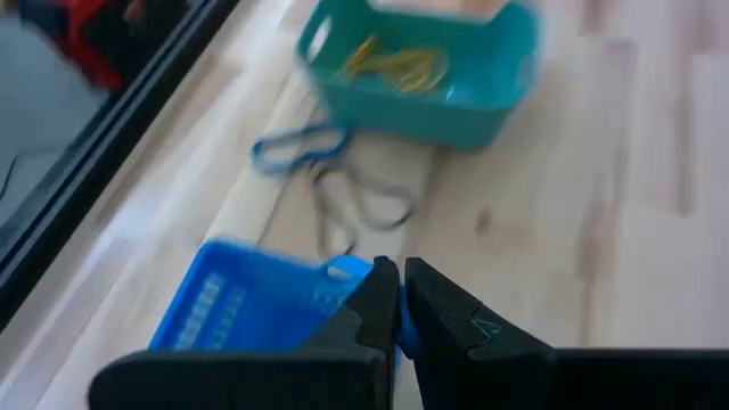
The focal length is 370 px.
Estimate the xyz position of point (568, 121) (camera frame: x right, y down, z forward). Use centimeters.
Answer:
(15.2, -6.6, 27.8)

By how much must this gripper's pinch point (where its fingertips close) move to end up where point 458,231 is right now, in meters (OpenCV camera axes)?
(0.050, -0.004, 0.137)

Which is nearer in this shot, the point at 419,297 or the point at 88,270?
the point at 419,297

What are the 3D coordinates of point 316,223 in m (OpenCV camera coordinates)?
(-0.036, 0.010, 0.256)

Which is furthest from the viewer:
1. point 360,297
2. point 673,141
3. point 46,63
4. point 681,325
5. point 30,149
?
point 46,63

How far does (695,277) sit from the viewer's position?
22.3 cm

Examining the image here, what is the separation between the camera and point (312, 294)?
20.2 cm

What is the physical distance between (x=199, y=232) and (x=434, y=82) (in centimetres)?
21.1

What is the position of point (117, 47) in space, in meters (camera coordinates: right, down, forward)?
(-0.894, -0.578, 1.307)

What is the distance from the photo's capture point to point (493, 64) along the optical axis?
0.290 metres

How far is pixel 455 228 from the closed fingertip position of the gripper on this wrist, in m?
0.146

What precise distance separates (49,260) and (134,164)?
87 millimetres

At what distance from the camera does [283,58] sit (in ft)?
1.069

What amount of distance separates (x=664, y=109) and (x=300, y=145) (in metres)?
0.278

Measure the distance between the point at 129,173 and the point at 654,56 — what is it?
1.414 ft

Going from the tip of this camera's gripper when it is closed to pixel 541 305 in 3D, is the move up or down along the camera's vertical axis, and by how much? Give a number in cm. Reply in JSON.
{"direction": "down", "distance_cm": 4.0}

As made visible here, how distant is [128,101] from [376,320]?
0.315m

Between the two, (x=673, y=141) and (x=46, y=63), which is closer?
(x=673, y=141)

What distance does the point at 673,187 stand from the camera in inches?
9.81

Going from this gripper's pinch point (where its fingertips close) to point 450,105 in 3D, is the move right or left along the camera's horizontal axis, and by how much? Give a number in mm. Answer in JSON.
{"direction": "right", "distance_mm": 39}

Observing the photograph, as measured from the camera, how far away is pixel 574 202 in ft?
0.818

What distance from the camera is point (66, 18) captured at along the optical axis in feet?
3.722

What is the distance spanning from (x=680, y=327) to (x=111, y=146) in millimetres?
400

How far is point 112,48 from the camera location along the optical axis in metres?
1.287

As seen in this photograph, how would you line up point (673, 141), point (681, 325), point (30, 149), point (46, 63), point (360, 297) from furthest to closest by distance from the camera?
point (46, 63) > point (30, 149) > point (673, 141) > point (681, 325) > point (360, 297)

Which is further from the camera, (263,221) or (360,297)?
(263,221)

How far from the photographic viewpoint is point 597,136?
0.887ft
